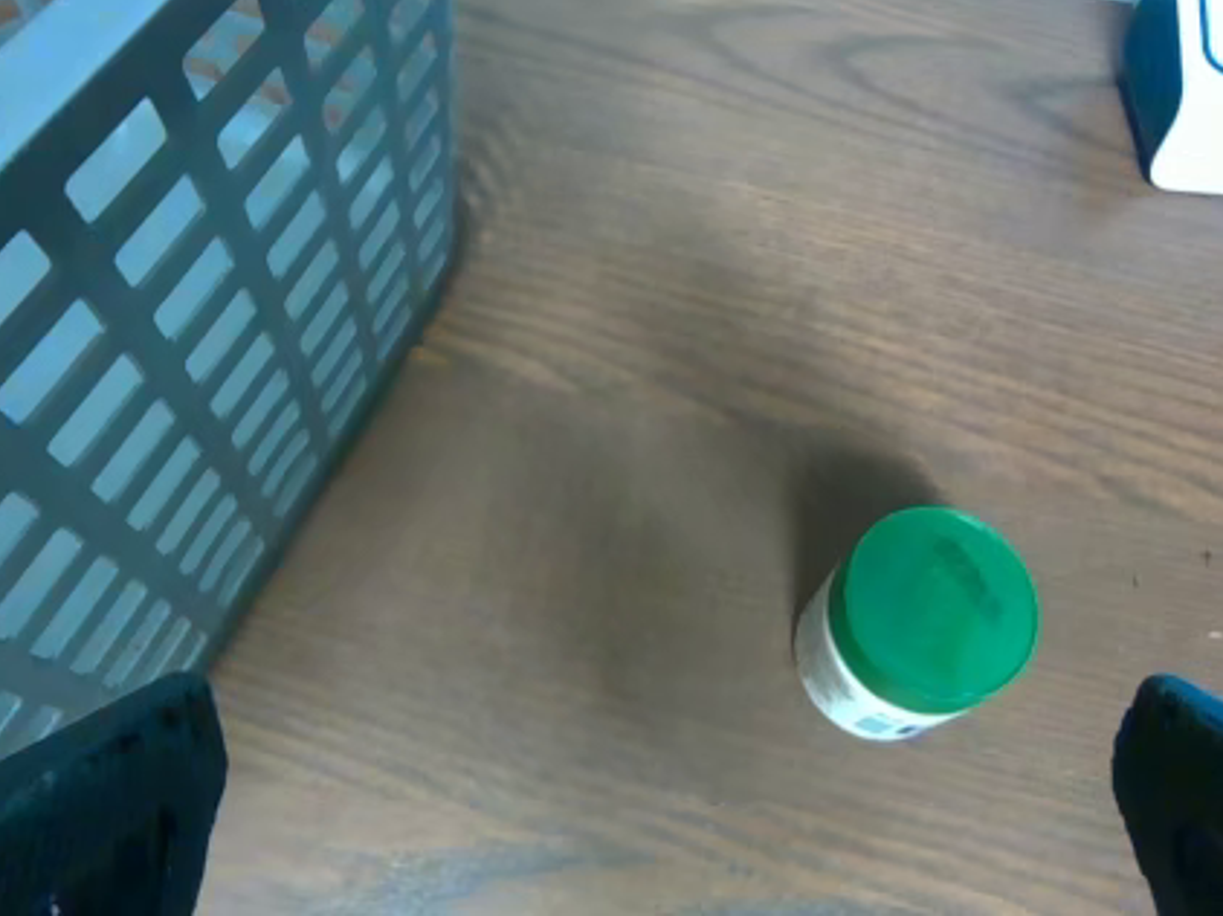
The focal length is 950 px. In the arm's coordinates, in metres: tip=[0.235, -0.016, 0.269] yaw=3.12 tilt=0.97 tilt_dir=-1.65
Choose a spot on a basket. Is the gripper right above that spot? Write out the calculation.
Basket: at (111, 253)
Where the gripper would land: (587, 864)
Gap right in the picture ~ -0.107 m
Gap up in the picture ~ 0.099 m
Picture right, in the arm's axes = (cos(yaw), sin(yaw)) = (cos(3.12), sin(3.12)) = (-1.000, 0.022)
Picture up, in the arm's axes = (-sin(yaw), cos(yaw)) = (-0.022, -1.000)
Move = gap right * picture right + gap up * picture up = -0.107 * (-1.000, 0.022) + 0.099 * (-0.022, -1.000) = (0.105, -0.101) m
Target = tip + move = (0.235, -0.016) + (0.105, -0.101) = (0.340, -0.117) m
Distance to move = sqrt(0.105**2 + (-0.101)**2) = 0.146 m
Lined up (within 0.02 m)? 0.146 >= 0.02, so no
